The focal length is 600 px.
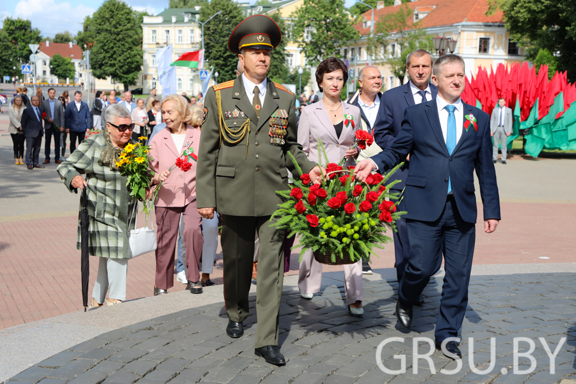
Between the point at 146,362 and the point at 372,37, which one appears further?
the point at 372,37

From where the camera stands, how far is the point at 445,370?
384 cm

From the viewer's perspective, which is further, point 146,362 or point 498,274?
point 498,274

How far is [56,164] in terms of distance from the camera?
58.0 ft

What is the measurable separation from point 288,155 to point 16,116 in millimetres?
14425

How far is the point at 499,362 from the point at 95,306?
135 inches

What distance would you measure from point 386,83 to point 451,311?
72.0 meters

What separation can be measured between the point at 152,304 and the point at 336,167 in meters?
2.14

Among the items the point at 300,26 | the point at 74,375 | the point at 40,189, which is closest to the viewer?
the point at 74,375

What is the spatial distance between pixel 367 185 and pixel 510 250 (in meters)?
5.19

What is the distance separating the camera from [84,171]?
16.9ft

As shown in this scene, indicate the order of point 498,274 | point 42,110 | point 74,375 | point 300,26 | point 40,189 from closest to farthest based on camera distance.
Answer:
point 74,375 < point 498,274 < point 40,189 < point 42,110 < point 300,26

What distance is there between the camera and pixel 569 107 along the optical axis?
2303 cm

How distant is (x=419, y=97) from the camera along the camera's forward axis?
5.65 metres

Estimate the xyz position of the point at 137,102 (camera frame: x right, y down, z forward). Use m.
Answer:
(-4.53, -2.72, 18.08)

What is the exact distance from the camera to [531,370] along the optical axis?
12.7ft

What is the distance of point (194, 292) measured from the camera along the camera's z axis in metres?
5.62

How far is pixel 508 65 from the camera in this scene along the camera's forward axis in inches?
2402

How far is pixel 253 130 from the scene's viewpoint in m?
4.12

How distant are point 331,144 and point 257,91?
56.6 inches

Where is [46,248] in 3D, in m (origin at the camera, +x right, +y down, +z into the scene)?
(-3.21, 0.76, 7.94)

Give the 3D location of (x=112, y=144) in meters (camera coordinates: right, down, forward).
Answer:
(-1.54, -0.41, 5.25)

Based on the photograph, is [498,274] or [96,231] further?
[498,274]
